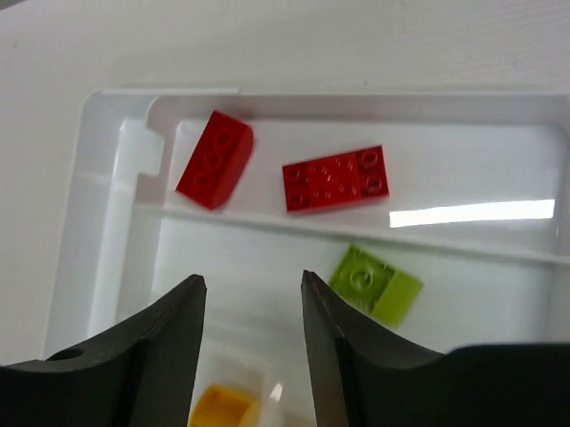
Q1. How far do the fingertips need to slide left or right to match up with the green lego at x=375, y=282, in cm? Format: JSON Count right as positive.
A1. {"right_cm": 6.8}

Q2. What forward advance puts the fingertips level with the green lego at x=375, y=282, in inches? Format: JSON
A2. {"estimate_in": 1.4}

